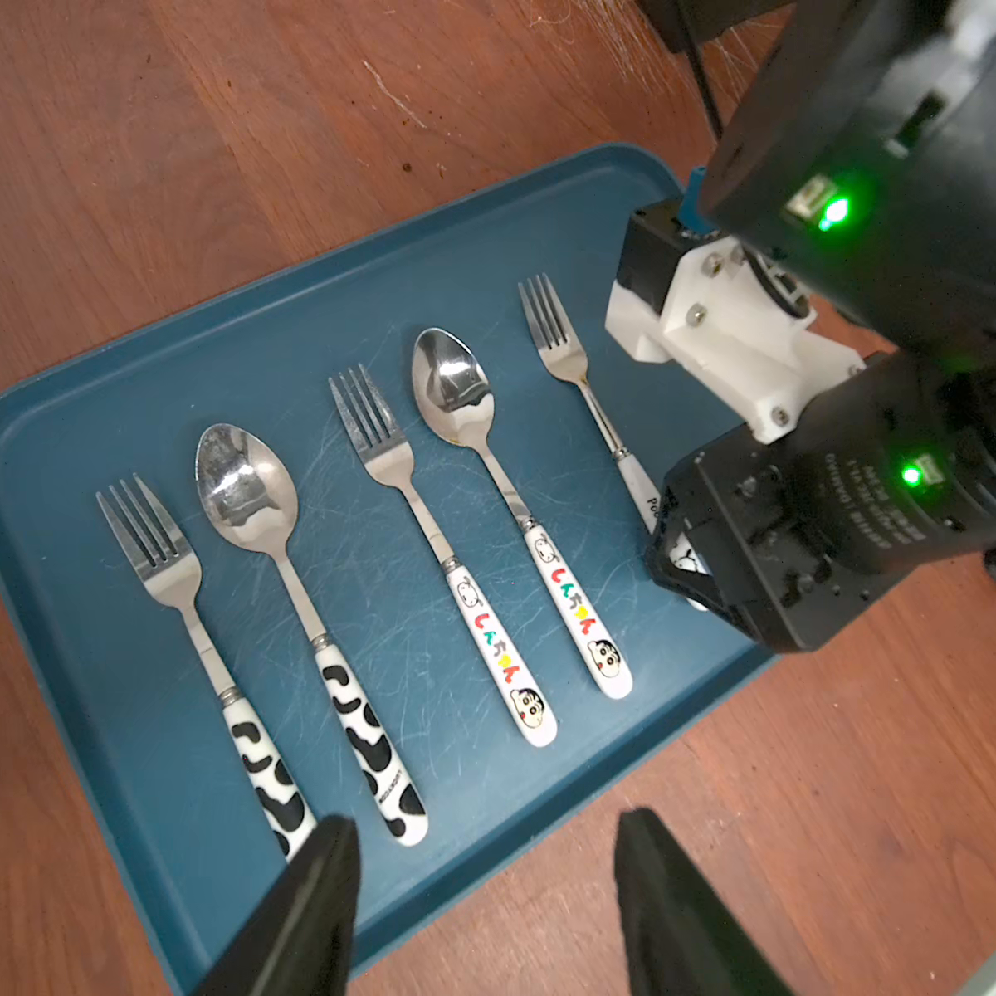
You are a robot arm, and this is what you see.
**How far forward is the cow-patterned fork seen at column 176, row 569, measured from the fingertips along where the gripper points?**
13.8 cm

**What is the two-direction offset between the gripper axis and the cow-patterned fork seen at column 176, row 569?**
left: 13.6 cm, down: 4.3 cm

